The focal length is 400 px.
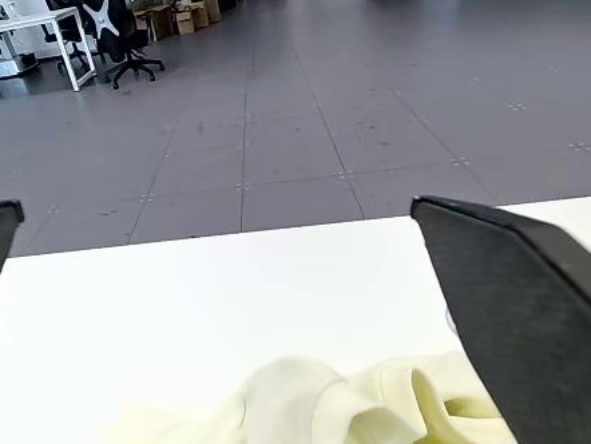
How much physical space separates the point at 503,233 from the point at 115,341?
13.78 inches

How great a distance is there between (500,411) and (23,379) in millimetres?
371

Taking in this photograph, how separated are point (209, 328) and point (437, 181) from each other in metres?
1.430

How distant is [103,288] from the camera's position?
396mm

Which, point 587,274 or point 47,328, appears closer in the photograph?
point 587,274

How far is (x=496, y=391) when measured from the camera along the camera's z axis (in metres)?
0.079

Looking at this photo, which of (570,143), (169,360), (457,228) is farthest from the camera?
(570,143)

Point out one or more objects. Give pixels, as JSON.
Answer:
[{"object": "T-shirt", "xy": [356, 439]}]

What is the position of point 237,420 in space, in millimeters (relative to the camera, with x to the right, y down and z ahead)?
(-36, 122, 251)

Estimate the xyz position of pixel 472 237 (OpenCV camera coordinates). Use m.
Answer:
(0.033, 0.003, 0.082)

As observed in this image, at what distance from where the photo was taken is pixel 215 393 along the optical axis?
11.98 inches

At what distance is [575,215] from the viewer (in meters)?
0.418

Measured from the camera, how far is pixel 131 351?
33.8cm

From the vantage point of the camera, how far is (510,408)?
2.95 inches

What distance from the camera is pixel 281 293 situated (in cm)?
37.5

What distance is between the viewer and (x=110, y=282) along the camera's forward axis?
40.1 cm

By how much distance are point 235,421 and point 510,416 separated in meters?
0.211

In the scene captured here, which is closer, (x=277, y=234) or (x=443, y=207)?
(x=443, y=207)
